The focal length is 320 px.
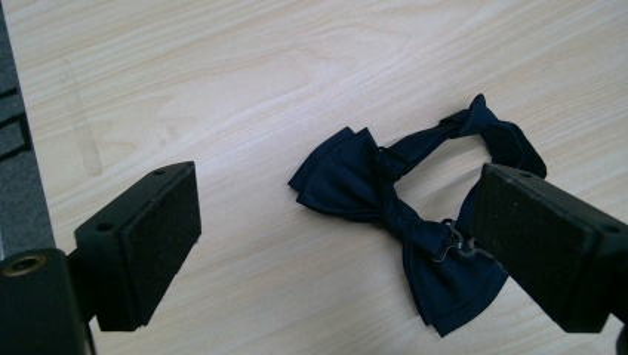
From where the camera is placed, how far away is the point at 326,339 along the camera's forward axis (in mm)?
165

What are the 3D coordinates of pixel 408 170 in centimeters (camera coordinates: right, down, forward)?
(4.6, -0.3, 15.7)

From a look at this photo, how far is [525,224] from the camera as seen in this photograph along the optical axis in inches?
3.11

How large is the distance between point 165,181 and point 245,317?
11.1 cm

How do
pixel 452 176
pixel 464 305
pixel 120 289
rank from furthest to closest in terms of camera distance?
pixel 452 176, pixel 464 305, pixel 120 289

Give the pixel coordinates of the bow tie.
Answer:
(403,215)

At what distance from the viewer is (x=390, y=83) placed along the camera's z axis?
0.196m

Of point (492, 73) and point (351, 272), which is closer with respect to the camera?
point (351, 272)

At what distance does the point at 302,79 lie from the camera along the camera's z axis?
0.200 metres

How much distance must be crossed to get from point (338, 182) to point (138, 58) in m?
0.155

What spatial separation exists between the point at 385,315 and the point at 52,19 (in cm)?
28.4

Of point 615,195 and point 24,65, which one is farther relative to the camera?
point 24,65

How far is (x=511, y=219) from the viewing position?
8.4cm

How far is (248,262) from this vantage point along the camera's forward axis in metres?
0.175

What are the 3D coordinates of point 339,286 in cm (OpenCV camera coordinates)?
(1.4, 5.8, 17.0)

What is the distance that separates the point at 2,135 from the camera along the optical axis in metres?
0.636

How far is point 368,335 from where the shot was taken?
16.4cm

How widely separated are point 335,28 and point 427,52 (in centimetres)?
6.0
